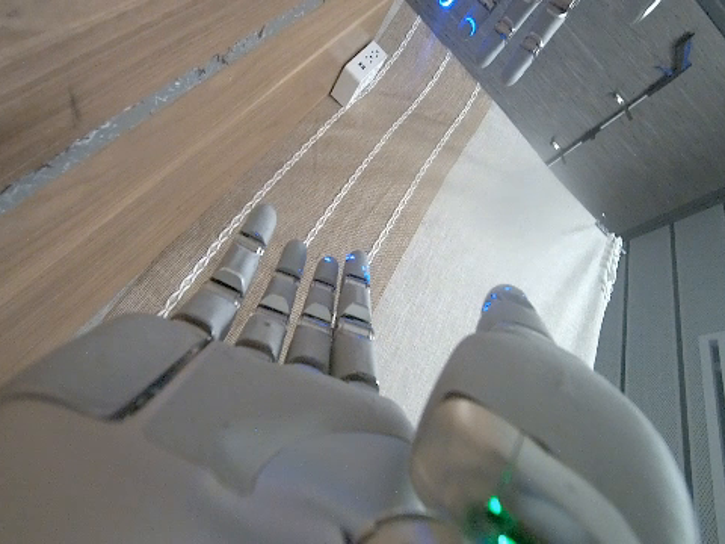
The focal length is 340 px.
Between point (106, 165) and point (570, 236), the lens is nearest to point (106, 165).
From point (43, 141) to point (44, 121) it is 1.3 centimetres.
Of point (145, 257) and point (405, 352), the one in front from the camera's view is point (145, 257).
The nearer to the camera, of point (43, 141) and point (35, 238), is point (43, 141).
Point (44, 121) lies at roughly 17.8 centimetres from the camera.
